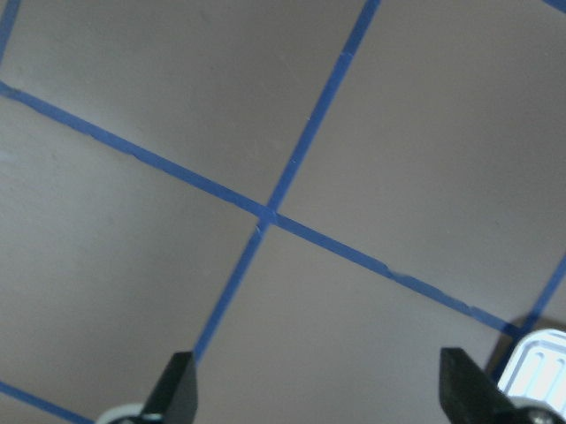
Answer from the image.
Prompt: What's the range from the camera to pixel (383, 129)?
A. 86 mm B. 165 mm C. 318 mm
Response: C.

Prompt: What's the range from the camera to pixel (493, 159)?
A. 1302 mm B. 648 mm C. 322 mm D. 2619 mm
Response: C.

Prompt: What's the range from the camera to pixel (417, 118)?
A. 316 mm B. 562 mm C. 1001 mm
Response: A.

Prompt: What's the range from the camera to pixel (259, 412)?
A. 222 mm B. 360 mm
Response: B.

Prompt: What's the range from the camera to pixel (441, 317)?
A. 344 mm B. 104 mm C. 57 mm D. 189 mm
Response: A.

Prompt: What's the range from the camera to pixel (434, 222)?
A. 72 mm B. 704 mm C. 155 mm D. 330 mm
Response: D.

